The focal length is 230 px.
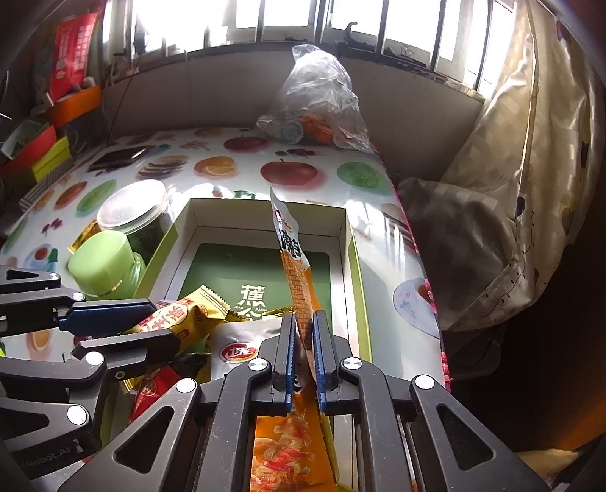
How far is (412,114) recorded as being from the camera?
0.441m

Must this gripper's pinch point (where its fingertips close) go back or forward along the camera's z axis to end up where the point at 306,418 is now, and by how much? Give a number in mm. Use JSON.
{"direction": "back", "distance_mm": 36}

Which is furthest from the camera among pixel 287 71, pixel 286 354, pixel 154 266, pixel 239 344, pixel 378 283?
pixel 287 71

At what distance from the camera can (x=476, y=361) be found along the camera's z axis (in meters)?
0.424

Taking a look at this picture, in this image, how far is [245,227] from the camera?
0.217 meters

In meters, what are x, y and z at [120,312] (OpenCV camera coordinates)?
(-0.095, 0.028, 0.092)

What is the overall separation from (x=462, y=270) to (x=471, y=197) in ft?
0.515

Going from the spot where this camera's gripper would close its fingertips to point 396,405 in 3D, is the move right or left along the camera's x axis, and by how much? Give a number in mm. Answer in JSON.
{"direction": "right", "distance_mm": 31}

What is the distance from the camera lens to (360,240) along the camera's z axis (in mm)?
227

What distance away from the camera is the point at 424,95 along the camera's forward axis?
40.2cm

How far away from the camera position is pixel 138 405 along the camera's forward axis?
7.4 cm

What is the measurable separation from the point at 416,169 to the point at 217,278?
57.2 cm

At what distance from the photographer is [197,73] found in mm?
407

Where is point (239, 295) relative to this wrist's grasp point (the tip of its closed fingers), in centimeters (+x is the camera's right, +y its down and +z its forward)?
(-4.9, -0.8, 4.2)

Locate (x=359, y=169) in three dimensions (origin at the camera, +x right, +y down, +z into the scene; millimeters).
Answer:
(91, -140, 345)

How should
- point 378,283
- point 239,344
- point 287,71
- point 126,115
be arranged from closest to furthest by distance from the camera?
point 239,344, point 378,283, point 287,71, point 126,115

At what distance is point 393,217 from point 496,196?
0.359 m

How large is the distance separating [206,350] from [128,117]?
74.1cm

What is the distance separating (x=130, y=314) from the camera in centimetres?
9.8

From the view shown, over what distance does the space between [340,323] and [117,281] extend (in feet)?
0.507

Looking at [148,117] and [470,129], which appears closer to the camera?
[470,129]

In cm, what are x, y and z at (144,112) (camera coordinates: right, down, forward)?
(-45.5, -41.7, 45.7)

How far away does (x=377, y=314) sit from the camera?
16.8cm

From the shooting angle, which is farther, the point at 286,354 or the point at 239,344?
the point at 239,344

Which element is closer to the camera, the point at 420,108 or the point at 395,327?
the point at 395,327

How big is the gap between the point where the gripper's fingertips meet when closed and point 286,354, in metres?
0.045

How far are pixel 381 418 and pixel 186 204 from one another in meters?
0.208
